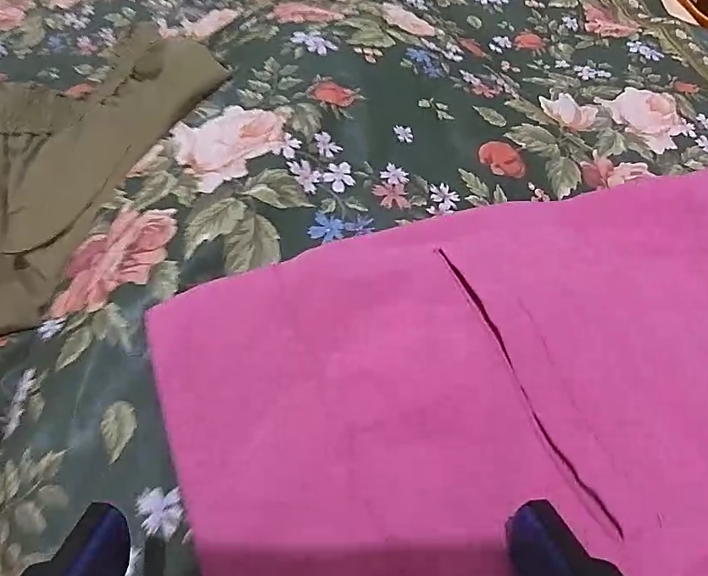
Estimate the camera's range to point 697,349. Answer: 15.1 cm
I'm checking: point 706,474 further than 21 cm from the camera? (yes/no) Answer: no
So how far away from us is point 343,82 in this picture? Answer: 25.1 cm
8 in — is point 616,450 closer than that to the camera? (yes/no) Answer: yes
